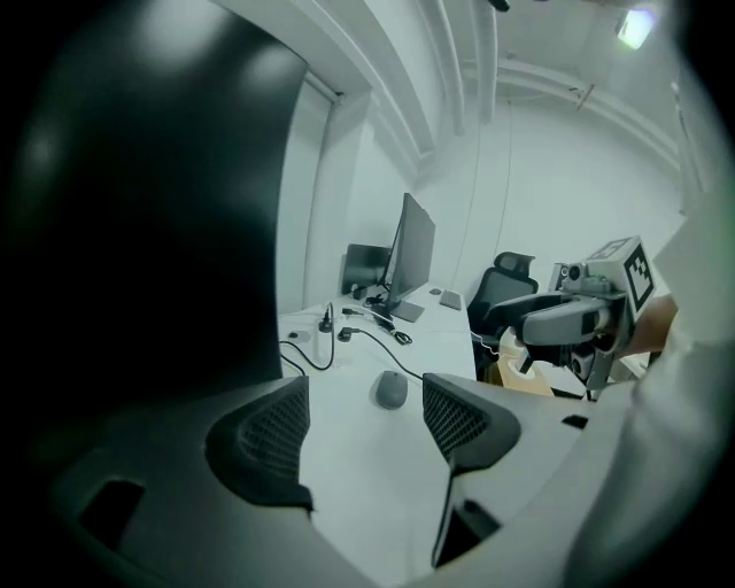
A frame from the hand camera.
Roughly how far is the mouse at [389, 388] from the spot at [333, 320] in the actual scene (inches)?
The mouse at [389, 388] and the spot at [333, 320] are 9.9 inches apart.

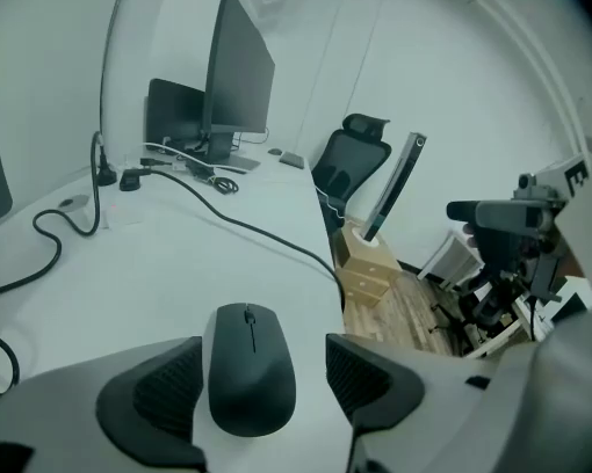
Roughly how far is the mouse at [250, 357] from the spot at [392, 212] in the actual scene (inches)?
The mouse at [250, 357] and the spot at [392, 212] are 77.5 inches apart.

